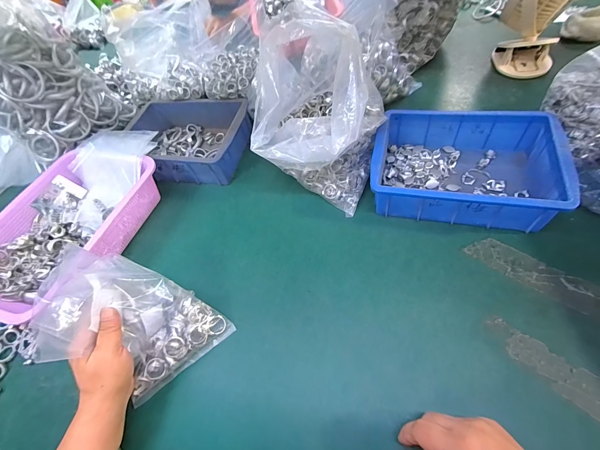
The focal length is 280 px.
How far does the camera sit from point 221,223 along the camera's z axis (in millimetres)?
496

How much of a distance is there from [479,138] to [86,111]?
737 mm

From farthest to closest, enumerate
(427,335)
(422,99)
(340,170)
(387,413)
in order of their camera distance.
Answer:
(422,99) → (340,170) → (427,335) → (387,413)

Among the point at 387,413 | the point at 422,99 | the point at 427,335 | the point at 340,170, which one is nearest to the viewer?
the point at 387,413

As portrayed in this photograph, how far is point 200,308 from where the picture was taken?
0.380 meters

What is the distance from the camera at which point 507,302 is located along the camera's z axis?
345 mm

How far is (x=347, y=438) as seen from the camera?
297mm

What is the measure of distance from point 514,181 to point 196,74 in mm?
628

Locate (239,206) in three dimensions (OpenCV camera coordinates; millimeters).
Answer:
(-108, -33, 508)

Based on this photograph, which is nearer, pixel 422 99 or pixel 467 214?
pixel 467 214

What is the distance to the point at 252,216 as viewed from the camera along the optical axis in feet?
1.611

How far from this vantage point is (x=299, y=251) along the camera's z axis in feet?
1.441

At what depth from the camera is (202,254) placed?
46.7cm

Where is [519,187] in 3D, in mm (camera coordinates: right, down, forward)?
(325, -55, 415)

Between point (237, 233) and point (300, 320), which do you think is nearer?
point (300, 320)

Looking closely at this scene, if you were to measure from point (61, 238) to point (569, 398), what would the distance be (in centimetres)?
72.9

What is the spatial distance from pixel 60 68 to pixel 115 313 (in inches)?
19.93

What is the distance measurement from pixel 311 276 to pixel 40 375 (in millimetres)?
396

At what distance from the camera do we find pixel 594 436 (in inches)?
10.49

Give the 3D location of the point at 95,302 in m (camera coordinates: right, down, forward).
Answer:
(-0.231, 0.088, 0.323)

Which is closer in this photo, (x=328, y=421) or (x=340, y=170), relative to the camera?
(x=328, y=421)

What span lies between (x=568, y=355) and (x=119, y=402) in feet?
1.627

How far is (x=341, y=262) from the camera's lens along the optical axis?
413mm
